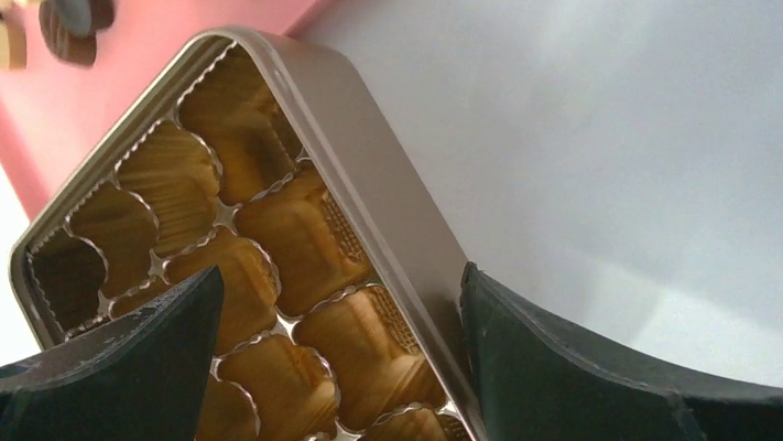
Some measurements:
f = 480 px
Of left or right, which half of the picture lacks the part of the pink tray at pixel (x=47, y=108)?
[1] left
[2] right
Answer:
2
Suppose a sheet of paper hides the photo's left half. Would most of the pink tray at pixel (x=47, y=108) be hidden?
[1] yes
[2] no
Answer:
1
